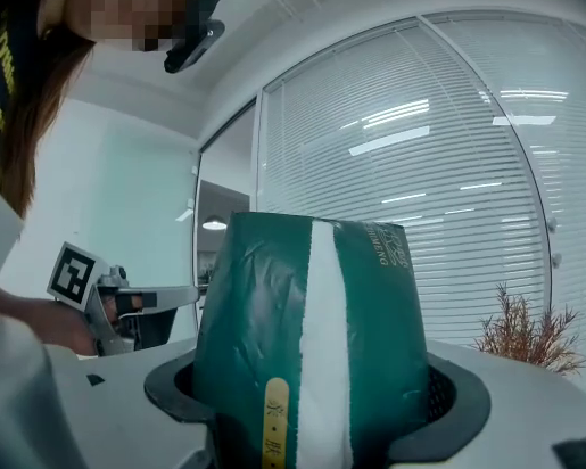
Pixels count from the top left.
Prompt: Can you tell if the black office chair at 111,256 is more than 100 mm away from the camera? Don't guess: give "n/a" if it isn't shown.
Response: n/a

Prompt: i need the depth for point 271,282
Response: 70 mm

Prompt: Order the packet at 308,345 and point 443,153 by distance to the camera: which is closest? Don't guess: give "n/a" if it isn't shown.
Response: The packet at 308,345

